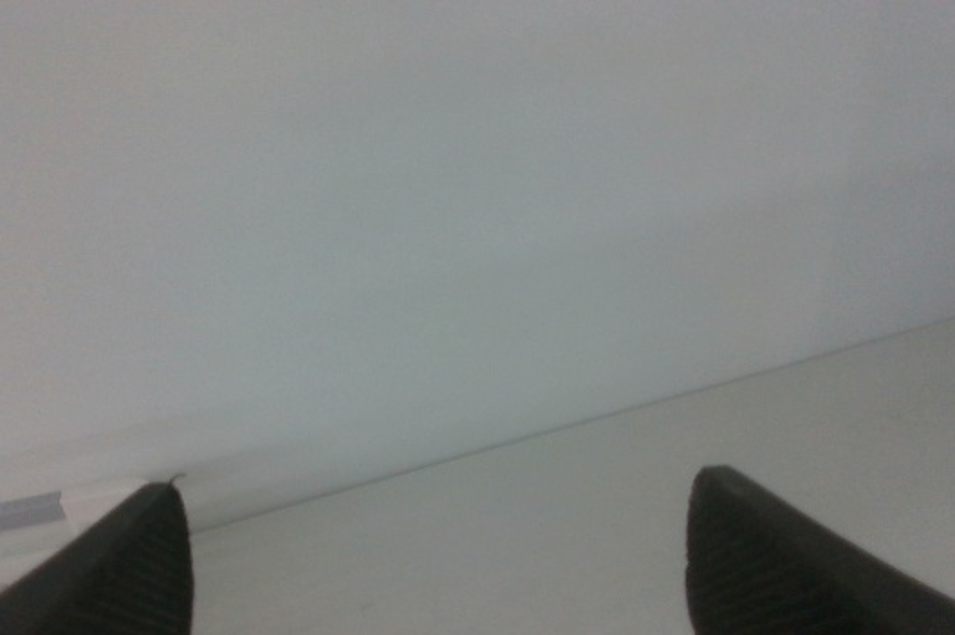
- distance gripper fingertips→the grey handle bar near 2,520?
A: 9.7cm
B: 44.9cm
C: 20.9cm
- B: 44.9cm
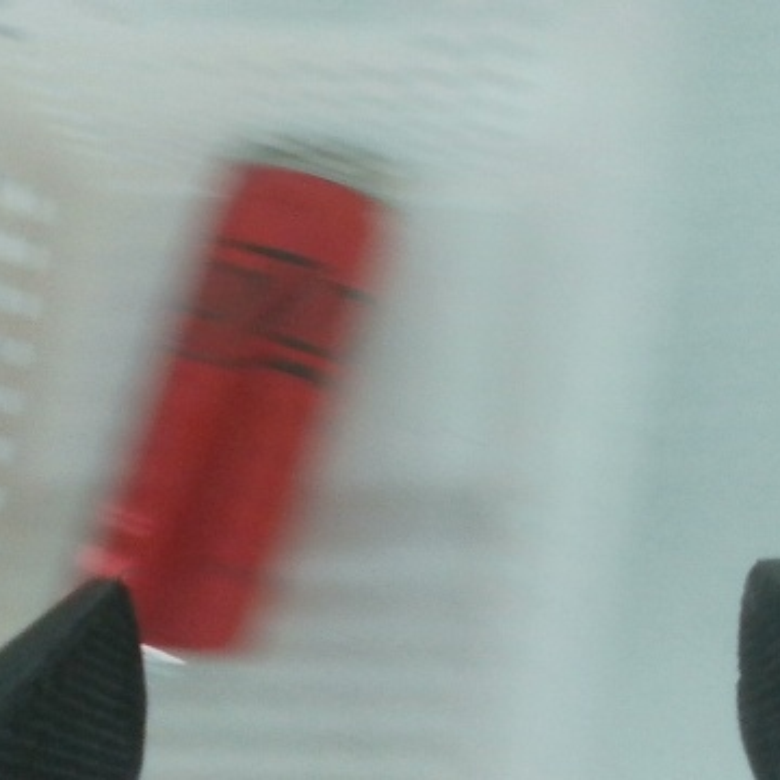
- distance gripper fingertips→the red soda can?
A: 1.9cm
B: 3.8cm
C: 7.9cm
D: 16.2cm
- D: 16.2cm
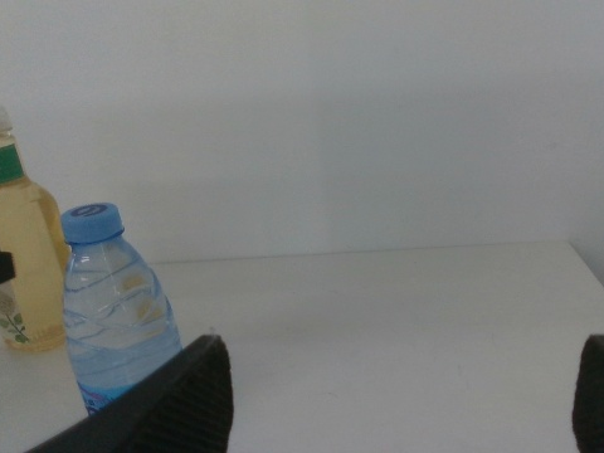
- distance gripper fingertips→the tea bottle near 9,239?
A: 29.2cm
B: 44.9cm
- B: 44.9cm
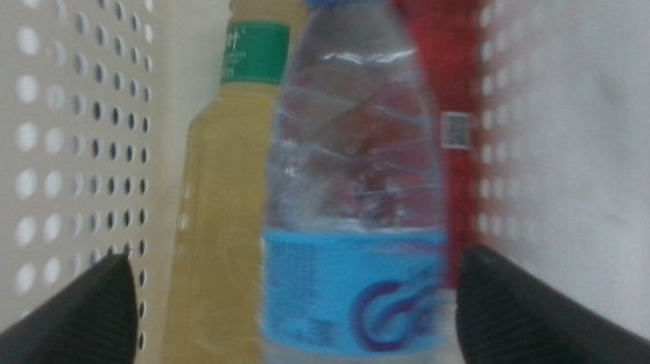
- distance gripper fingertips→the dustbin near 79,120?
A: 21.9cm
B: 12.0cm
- B: 12.0cm
